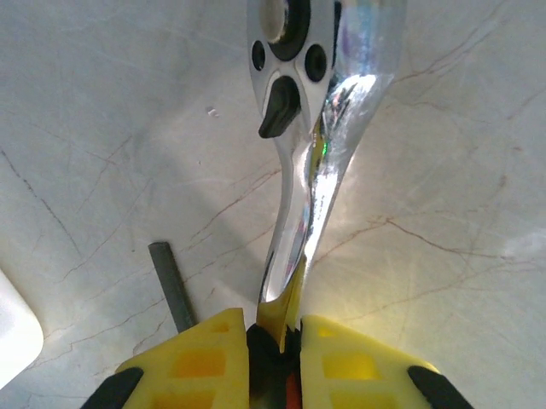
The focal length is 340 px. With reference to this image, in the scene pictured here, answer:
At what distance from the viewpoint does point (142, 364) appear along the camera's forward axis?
64 millimetres

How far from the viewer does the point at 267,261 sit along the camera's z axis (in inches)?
3.40

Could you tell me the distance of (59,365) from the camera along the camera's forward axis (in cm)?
15.3

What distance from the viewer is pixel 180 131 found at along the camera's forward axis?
0.087 meters

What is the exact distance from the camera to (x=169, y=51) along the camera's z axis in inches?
3.16

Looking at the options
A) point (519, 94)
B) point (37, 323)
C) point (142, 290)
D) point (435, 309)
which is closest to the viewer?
point (519, 94)

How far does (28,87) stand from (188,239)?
0.066 metres

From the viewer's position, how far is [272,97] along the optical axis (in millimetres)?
64

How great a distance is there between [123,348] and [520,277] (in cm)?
13.4

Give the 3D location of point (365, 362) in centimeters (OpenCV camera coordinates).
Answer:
(1.9, 3.1, 6.6)

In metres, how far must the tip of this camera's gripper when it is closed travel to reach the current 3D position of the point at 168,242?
0.041

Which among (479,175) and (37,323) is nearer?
(479,175)

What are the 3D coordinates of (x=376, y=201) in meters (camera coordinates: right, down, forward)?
(0.025, -0.001, 0.077)

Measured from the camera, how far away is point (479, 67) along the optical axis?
0.062m

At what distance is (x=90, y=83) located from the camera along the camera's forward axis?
9.1cm

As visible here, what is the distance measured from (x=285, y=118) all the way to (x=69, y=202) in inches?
3.38

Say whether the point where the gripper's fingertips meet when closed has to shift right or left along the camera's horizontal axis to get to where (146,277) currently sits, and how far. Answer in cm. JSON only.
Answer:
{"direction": "left", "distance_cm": 4.3}

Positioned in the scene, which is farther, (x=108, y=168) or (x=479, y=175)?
(x=108, y=168)

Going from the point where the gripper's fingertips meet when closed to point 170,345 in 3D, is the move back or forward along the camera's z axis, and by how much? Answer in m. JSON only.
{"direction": "back", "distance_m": 0.021}

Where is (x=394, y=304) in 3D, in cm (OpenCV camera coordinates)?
(3.2, 2.5, 8.6)

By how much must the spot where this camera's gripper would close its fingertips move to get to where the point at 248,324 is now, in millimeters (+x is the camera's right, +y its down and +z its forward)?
(-8, 1, 9)

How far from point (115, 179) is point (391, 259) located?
0.081m

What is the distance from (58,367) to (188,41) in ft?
0.522

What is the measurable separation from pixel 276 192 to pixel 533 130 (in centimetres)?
5.4

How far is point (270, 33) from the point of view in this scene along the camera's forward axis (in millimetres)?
60

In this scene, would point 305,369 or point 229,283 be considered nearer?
point 305,369

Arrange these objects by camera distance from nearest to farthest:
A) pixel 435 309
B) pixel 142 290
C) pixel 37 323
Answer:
pixel 435 309 → pixel 142 290 → pixel 37 323
